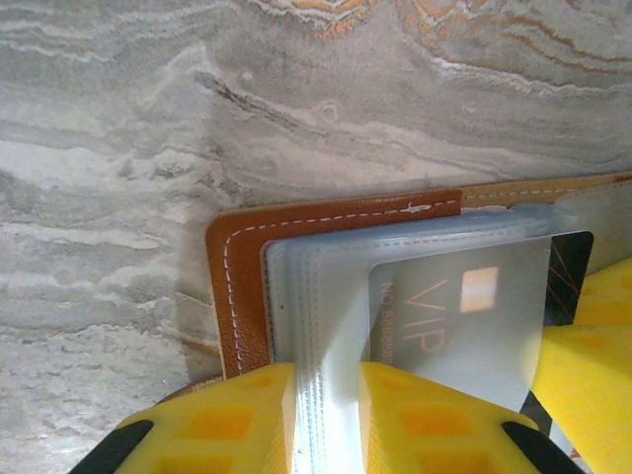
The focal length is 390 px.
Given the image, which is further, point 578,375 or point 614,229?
point 614,229

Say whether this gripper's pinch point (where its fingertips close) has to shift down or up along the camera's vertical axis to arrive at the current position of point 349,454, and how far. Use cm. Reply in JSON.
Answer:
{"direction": "down", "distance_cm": 2.1}

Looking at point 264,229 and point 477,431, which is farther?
point 264,229

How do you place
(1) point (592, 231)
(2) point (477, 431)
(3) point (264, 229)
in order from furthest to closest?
1. (1) point (592, 231)
2. (3) point (264, 229)
3. (2) point (477, 431)

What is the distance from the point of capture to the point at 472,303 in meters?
0.09

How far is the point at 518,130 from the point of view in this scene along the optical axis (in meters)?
0.09

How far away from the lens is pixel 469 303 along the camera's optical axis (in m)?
0.09

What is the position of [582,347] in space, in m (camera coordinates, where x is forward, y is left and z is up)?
(0.085, -0.058, -0.024)

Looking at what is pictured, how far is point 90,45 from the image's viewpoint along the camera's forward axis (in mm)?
63

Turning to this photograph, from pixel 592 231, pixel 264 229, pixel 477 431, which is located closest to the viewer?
pixel 477 431

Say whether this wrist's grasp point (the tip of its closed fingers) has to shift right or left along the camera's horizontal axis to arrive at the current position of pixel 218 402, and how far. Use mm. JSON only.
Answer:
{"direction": "left", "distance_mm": 20}

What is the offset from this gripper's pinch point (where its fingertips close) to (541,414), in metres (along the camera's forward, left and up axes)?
(0.014, -0.060, -0.014)

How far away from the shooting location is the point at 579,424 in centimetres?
8.5

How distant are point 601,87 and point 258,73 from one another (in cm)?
8.1

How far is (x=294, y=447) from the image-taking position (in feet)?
0.32

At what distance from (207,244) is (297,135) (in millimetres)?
28

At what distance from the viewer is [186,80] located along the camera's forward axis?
0.225 ft

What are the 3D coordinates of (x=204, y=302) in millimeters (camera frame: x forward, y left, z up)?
(86, 26, -14)

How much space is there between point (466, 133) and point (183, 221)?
0.06 meters

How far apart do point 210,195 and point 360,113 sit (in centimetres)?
3.5

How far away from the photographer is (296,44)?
0.07m

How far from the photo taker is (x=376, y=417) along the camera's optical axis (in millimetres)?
65

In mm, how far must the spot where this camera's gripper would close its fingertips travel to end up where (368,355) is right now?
13

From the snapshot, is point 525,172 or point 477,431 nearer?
point 477,431

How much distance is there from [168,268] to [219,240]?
1.3cm

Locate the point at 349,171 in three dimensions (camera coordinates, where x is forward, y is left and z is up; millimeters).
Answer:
(83, -6, 14)
